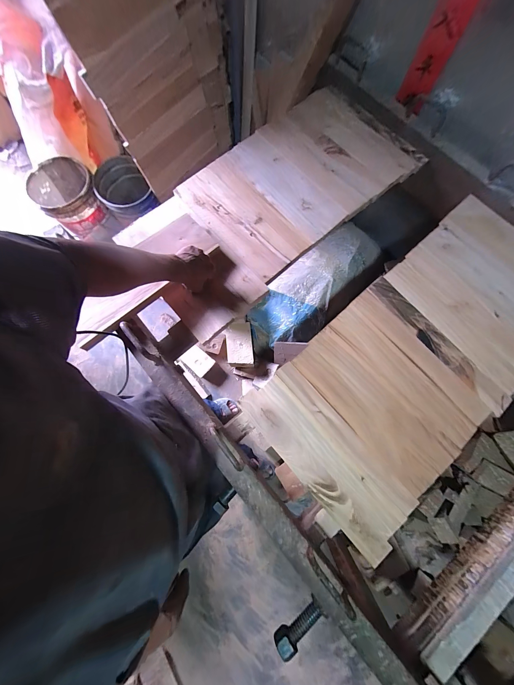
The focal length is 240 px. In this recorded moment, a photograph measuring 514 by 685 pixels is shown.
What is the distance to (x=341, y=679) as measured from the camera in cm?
104.5

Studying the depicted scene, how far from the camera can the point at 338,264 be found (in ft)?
3.638

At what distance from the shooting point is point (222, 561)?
116.2cm

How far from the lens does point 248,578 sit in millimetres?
1151

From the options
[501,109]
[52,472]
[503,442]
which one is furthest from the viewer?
[503,442]

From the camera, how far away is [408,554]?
1086 millimetres

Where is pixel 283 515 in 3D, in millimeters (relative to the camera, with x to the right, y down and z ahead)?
(57, 375, 521)

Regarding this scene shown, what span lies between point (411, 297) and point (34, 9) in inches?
63.06

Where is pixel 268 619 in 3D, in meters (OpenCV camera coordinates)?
(0.053, 1.263, 1.097)

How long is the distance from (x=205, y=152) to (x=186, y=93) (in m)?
0.242

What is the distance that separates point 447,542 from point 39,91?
8.320ft

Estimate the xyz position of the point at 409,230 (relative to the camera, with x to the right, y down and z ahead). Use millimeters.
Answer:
(688, -507, 1087)

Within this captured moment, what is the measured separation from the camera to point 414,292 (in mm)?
677

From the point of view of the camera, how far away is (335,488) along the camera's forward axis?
567 mm

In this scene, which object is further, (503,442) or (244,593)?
(244,593)

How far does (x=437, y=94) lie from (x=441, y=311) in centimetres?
65.0

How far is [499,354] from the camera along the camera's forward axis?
2.056 ft

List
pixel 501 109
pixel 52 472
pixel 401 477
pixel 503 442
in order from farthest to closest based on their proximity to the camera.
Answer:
1. pixel 503 442
2. pixel 501 109
3. pixel 401 477
4. pixel 52 472

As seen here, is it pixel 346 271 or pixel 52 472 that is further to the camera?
pixel 346 271

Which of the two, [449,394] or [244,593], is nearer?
[449,394]

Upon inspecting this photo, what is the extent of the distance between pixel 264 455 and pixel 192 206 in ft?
3.676

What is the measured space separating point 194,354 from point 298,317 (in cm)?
57.5

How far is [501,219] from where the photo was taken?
0.688 m
